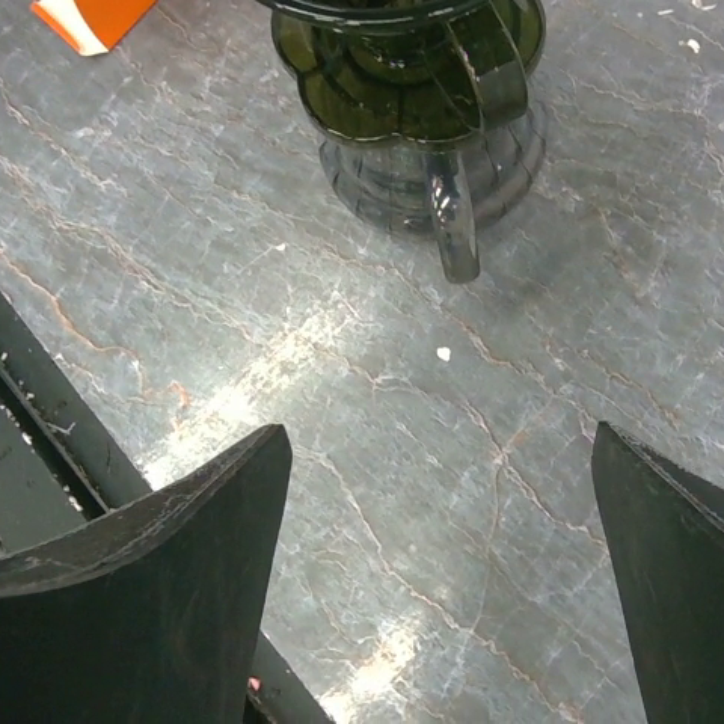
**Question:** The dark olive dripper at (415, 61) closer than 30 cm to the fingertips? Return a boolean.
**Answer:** True

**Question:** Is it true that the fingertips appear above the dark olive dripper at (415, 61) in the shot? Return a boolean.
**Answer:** False

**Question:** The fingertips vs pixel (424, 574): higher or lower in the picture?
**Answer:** Higher

